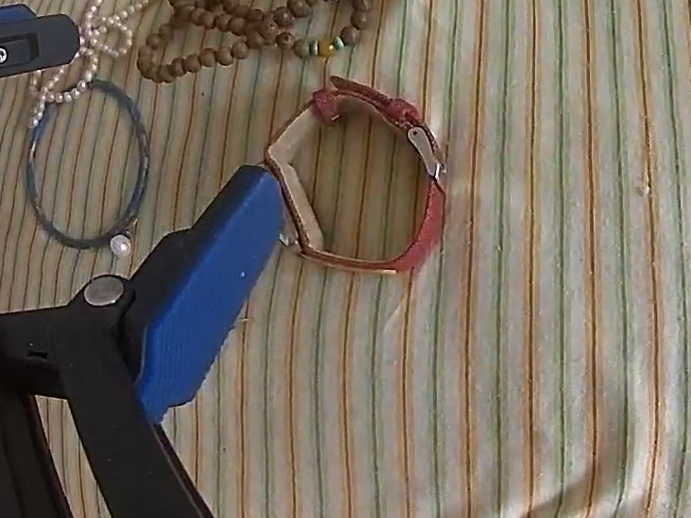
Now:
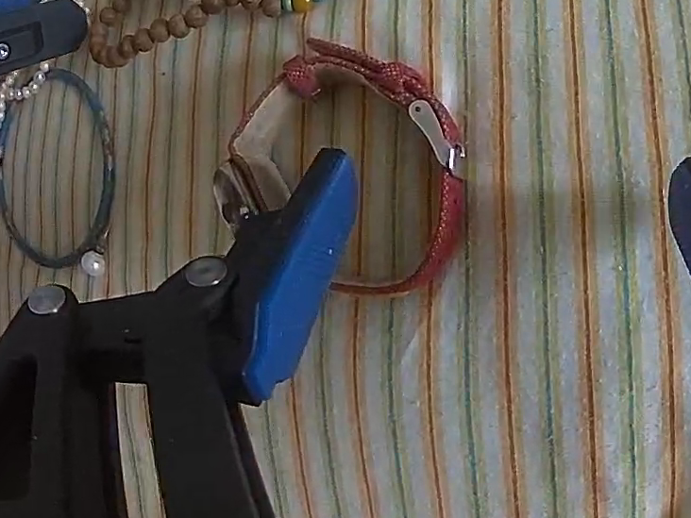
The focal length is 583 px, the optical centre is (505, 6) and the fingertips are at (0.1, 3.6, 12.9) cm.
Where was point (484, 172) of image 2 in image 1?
[459, 186]
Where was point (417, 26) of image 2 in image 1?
[415, 74]
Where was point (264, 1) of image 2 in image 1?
[296, 44]
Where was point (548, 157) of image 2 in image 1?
[509, 179]
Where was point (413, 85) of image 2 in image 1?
[412, 116]
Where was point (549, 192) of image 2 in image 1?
[507, 206]
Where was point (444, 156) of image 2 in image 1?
[431, 169]
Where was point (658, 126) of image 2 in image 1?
[592, 163]
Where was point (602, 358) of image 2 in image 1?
[541, 333]
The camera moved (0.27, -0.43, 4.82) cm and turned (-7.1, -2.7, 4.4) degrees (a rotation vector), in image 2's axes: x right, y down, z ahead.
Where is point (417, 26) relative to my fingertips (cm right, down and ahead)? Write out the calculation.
In image 1: (415, 74)
Lens distortion: small
Corrected for the turn = (415, 74) rotated by (7.1, 2.7, -4.4) degrees = (446, 7)
Shift in x = 446 − 417 = 29 px
Pixels from centre = 446 − 505 = -59 px
Depth = (focal length × move right − pixels from centre × move ahead) ÷ shift = (583 × 0.27 − (-59) × 4.82) ÷ 29 = (157.41 − (-284.38)) ÷ 29 = 441.79 ÷ 29 = 15.2 cm
Right of the camera = (x − centre x) × depth ÷ focal length = (417 − 505) × 15.2 ÷ 583 = -2.3 cm
Down from the camera = (y − centre y) × depth ÷ focal length = (26 − 6) × 15.2 ÷ 583 = 0.5 cm
Offset = (right, down, depth) − fingertips = (-2.3, 0.5, 15.2) − (0.1, 3.6, 12.9) = (-2.4, -3.1, 2.3) cm
Between the fingers? no
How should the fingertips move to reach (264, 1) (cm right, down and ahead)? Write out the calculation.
In image 1: (296, 44)
Lens distortion: large, but it mostly cancels out here
Corrected for the turn = (296, 44) rotated by (7.1, 2.7, -4.4) degrees = (328, -14)
Shift in x = 328 − 264 = 64 px
Pixels from centre = 328 − 505 = -177 px
Depth = (focal length × move right − pixels from centre × move ahead) ÷ shift = (583 × 0.27 − (-177) × 4.82) ÷ 64 = (157.41 − (-853.14)) ÷ 64 = 1010.55 ÷ 64 = 15.8 cm
Right of the camera ≈ -6.9 cm
Down from the camera ≈ -0.2 cm
Offset = (right, down, depth) − fingertips = (-6.9, -0.2, 15.8) − (0.1, 3.6, 12.9) = (-7.0, -3.8, 2.9) cm
Between the fingers? no
